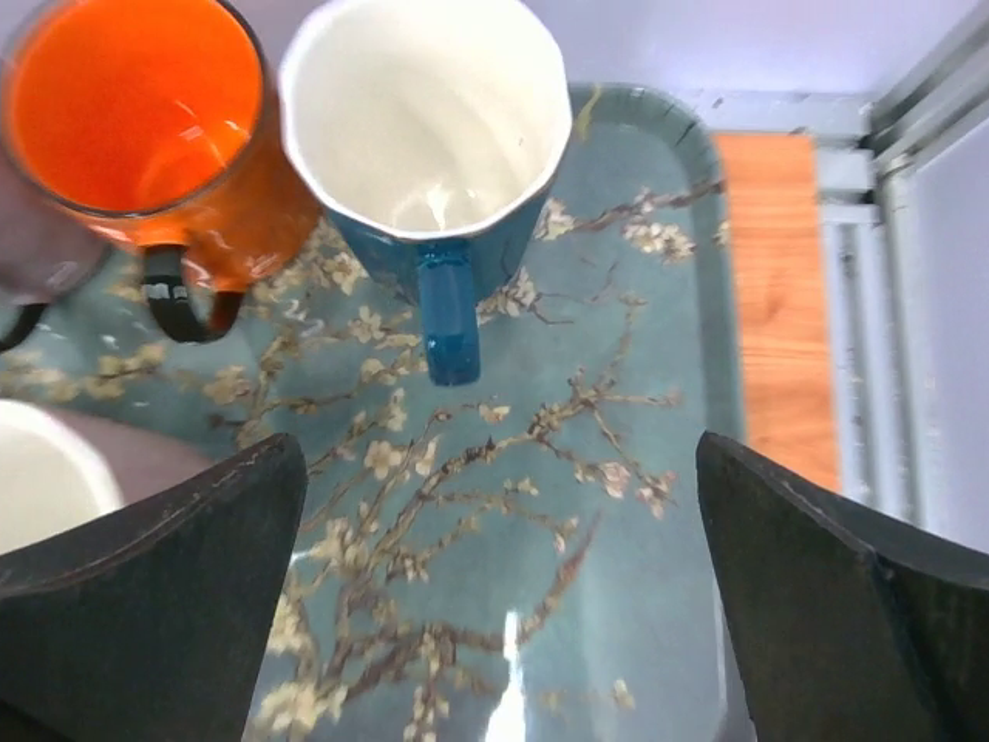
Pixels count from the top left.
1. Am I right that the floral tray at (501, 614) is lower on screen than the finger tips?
Yes.
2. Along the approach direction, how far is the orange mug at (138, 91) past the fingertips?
Looks like 16.1 centimeters.
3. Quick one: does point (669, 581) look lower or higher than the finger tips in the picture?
In the picture, point (669, 581) appears lower than the finger tips.
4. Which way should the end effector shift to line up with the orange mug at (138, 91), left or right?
Left, that's it.
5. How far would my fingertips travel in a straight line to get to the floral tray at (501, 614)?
About 14.7 centimeters.
